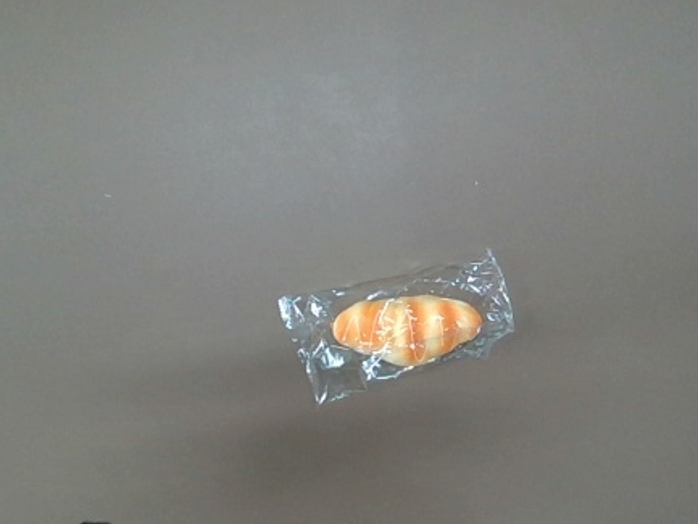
<question>Would you say the spot at pixel (221, 445) lies more than 38 centimeters from where the camera is?</question>
<answer>Yes.</answer>
<question>What distance is there between the spot at pixel (84, 212) and the spot at pixel (221, 445)? No need to be exact.</question>
<answer>About 25 centimeters apart.</answer>
<question>Estimate the distance between the camera and the spot at pixel (434, 4). No need to be exact.</question>
<answer>Roughly 57 centimeters.</answer>
<question>Let me know whether the spot at pixel (70, 139) is farther from the camera than 100 centimeters.</question>
<answer>No.</answer>
<question>depth of the spot at pixel (152, 471)
No need to be exact.</question>
<answer>Roughly 59 centimeters from the viewpoint.</answer>
